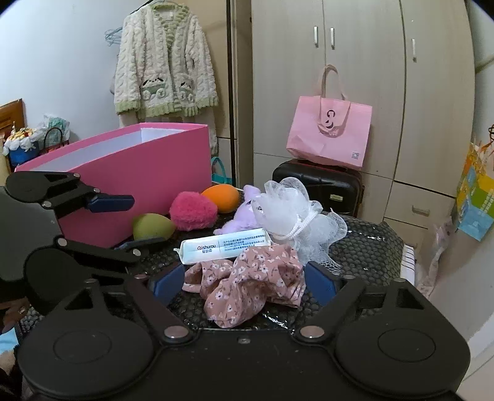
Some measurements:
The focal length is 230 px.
Input: Does the part of the open pink box seen at <139, 173> fall inside the right half of the frame?
Output: no
Input: For a narrow frame that holds only half the photo, right or left, which half should go in so the green sponge seen at <153, 227> is included?
Output: left
